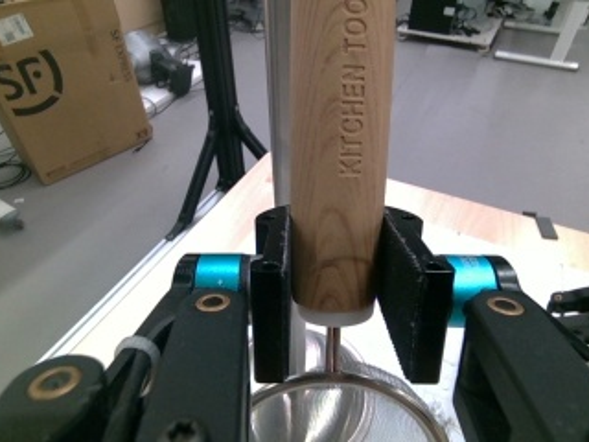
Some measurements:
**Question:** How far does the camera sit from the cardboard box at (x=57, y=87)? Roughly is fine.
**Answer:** 150 cm.

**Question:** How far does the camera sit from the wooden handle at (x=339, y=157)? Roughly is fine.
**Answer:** 9 cm.

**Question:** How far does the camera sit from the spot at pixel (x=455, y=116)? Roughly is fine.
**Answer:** 211 cm.

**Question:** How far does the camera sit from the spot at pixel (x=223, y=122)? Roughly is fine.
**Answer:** 140 cm.

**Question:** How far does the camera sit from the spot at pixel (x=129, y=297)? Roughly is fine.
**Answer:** 49 cm.

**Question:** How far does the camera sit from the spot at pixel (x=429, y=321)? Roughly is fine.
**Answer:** 7 cm.

